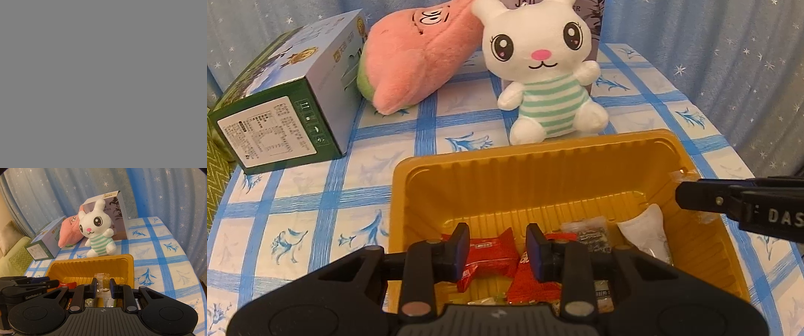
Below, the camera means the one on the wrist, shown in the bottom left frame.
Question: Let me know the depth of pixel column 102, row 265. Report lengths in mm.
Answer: 257 millimeters

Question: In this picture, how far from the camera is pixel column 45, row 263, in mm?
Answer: 455 millimeters

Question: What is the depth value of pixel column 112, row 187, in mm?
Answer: 387 millimeters

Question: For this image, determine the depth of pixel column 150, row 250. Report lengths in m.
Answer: 0.303 meters

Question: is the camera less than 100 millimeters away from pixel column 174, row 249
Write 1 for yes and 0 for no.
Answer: 0

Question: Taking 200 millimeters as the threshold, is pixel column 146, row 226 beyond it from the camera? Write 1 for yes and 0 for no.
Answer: 1

